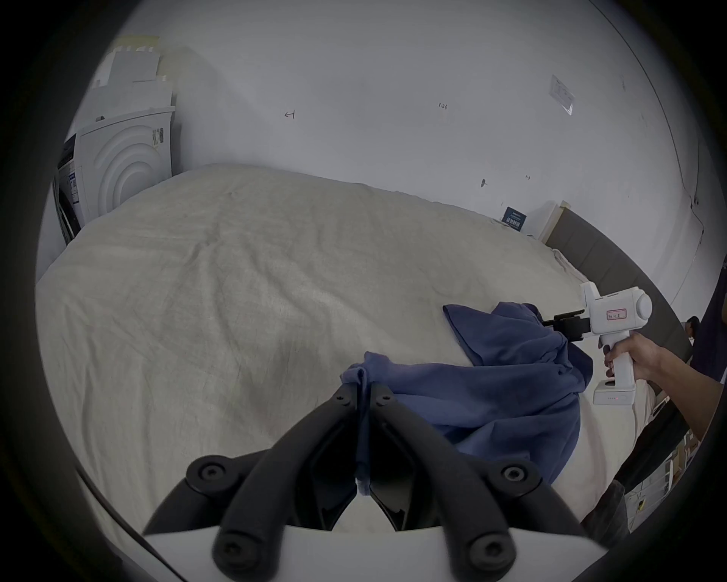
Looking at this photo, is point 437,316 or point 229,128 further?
point 229,128

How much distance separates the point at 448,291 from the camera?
365mm

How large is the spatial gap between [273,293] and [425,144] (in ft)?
3.12

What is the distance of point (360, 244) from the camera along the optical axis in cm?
41.0

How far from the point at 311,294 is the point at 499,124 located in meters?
1.18

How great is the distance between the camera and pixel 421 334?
27.9cm

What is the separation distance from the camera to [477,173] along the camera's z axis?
886 mm

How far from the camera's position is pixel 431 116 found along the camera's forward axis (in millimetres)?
715

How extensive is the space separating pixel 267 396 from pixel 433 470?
175mm

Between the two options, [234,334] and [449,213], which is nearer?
[234,334]

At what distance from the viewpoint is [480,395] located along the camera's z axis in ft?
0.62

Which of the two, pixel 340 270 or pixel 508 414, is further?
pixel 340 270

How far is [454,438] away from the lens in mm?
171

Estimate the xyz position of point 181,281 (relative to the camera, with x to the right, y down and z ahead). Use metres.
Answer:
(-0.261, -0.015, 0.234)

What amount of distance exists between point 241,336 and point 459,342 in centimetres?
28.2

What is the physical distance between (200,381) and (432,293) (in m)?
0.35

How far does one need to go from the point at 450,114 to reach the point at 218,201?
3.230 feet

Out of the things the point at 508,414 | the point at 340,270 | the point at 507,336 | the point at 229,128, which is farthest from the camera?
the point at 229,128

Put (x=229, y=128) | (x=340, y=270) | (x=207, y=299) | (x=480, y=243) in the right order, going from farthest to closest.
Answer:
1. (x=229, y=128)
2. (x=480, y=243)
3. (x=340, y=270)
4. (x=207, y=299)

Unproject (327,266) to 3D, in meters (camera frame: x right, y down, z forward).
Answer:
(-0.058, -0.040, 0.336)

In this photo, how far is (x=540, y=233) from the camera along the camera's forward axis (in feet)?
3.57

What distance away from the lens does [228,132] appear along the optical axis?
696mm

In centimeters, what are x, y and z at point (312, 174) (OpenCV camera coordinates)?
(-24.2, -54.6, 88.9)
